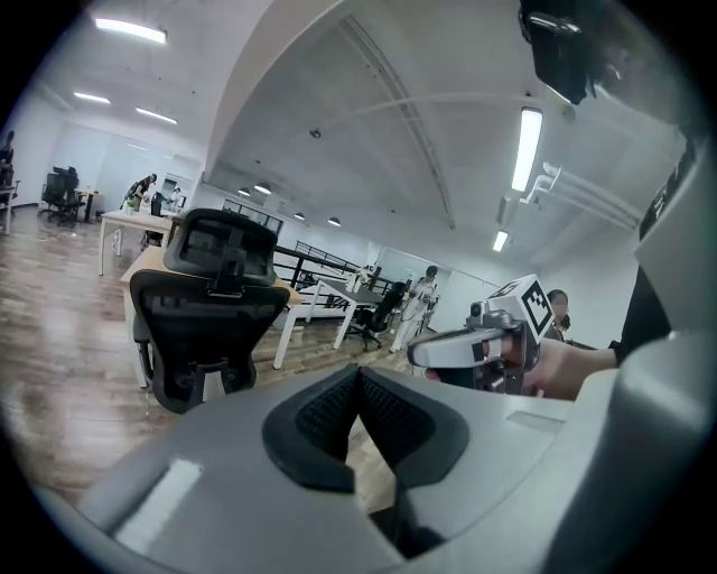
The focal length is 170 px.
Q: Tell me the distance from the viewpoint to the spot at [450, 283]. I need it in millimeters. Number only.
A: 5054
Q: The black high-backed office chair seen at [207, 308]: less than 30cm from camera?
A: no
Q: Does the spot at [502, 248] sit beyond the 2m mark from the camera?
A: yes
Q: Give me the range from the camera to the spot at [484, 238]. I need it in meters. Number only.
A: 4.646
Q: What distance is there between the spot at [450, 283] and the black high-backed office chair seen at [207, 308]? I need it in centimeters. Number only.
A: 577.1
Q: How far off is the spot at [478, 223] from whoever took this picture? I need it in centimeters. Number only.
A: 406.9
